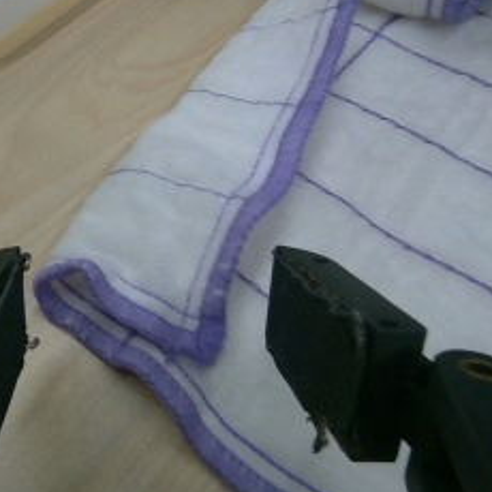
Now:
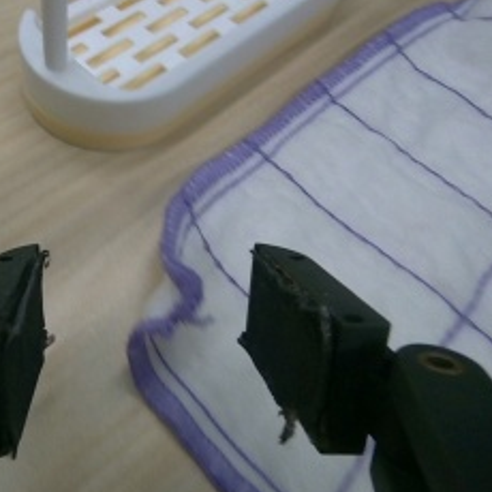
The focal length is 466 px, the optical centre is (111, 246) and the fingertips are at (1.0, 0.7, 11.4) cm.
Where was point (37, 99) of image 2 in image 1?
out of view
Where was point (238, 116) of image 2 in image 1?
[76, 31]
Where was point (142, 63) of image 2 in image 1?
out of view
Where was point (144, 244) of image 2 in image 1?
out of view
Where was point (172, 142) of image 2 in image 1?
[14, 59]
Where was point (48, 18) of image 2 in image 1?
out of view
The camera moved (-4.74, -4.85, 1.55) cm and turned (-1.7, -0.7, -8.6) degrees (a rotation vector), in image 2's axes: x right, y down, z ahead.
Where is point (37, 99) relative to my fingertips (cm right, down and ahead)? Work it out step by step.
Match in image 1: out of view, so can't triangulate
Estimated depth ≈ 16.1 cm
Right of the camera = (x - centre x) × depth / focal length = (37 - 111) × 16.1 / 466 = -2.6 cm
Down from the camera = (y - centre y) × depth / focal length = (99 - 246) × 16.1 / 466 = -5.1 cm
Offset = (right, down, depth) - fingertips = (-2.6, -5.1, 16.1) - (1.0, 0.7, 11.4) = (-3.6, -5.8, 4.7) cm
Between the fingers? no
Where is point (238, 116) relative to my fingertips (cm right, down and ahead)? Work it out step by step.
Match in image 1: (76, 31)
Lens distortion: small
Without the rotation = (76, 31) rotated by (1.7, 0.7, 8.6) degrees = (115, 12)
Parallax in x = 115 - 238 = -123 px
Pixels from centre = 115 - 111 = 4 px
Depth = (focal length × move right - pixels from centre × move ahead) / parallax = (466 × (-4.74) - 4 × 1.55) / (-123) = (-2208.84 - 6.2) / (-123) = -2215.04 / (-123) = 18.0 cm
Right of the camera = (x - centre x) × depth / focal length = (238 - 111) × 18.0 / 466 = 4.9 cm
Down from the camera = (y - centre y) × depth / focal length = (116 - 246) × 18.0 / 466 = -5.0 cm
Offset = (right, down, depth) - fingertips = (4.9, -5.0, 18.0) - (1.0, 0.7, 11.4) = (3.9, -5.7, 6.6) cm
Between the fingers? no
